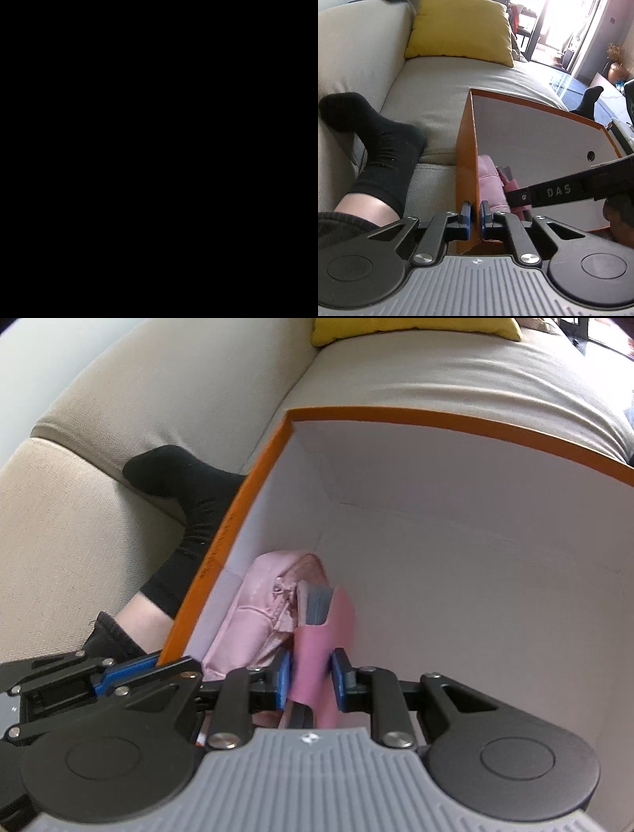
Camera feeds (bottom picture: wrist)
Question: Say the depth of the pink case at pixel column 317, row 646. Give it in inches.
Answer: 5.3 inches

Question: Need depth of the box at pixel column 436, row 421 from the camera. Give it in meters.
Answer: 0.143 meters

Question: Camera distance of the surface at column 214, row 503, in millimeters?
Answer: 292 millimeters

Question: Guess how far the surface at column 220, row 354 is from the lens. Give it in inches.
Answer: 14.5 inches

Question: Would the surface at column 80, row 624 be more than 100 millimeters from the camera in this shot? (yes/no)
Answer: yes

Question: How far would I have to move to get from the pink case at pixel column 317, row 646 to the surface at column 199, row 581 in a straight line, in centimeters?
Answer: 8.2 centimeters

